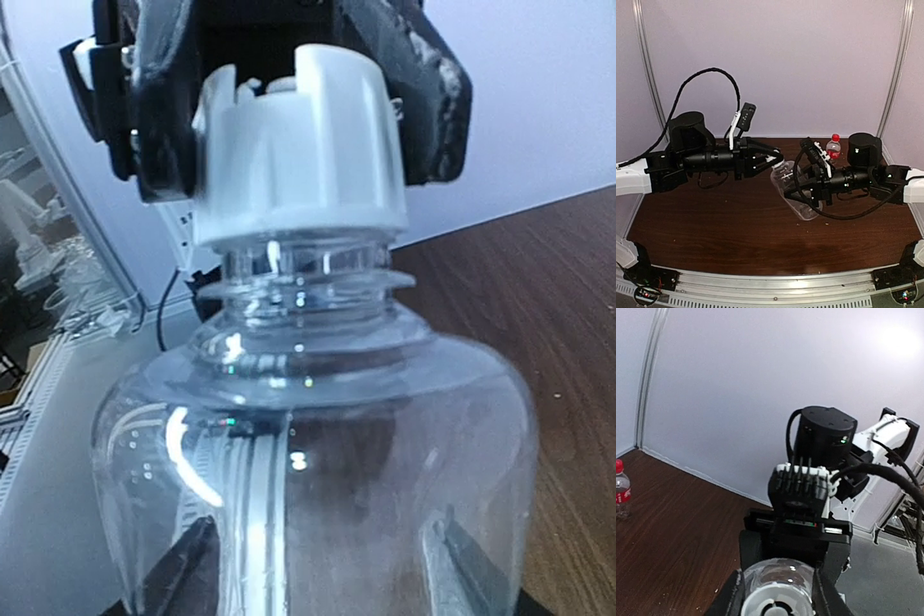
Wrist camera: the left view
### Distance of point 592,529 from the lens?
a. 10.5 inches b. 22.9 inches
a

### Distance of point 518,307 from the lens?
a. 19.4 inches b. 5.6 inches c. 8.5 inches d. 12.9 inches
a

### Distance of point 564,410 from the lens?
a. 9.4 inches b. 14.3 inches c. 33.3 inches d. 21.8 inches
b

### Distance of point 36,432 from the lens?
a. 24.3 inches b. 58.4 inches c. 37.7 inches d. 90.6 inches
a

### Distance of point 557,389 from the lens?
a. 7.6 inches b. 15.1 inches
b

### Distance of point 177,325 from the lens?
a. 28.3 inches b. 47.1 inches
a

